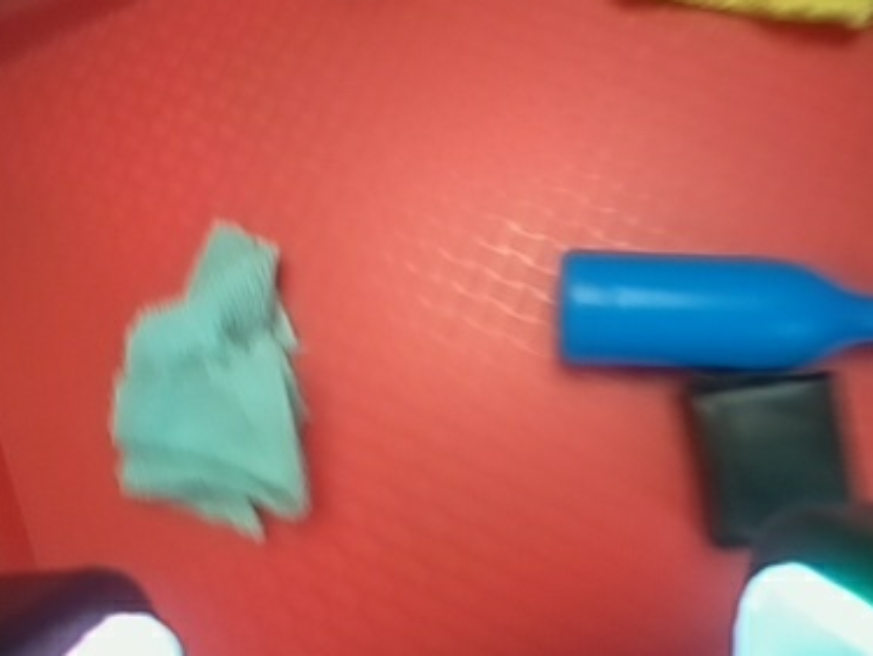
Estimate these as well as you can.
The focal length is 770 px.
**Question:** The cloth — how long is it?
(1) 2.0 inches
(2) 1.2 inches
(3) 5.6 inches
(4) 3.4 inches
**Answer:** (4)

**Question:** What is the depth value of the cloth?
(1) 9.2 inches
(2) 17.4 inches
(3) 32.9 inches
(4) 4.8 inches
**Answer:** (1)

